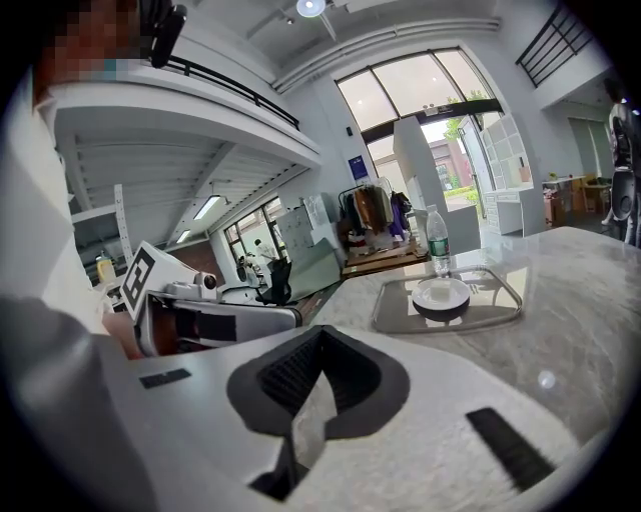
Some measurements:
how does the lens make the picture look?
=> fisheye distorted, with dark corners
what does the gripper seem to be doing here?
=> probably approaching a tray on the counter
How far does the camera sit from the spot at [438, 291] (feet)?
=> 1.1 feet
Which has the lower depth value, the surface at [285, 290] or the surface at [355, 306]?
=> The surface at [355, 306]
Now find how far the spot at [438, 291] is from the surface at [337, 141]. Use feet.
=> 11.6 feet
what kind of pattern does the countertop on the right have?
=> grey marble-like veining
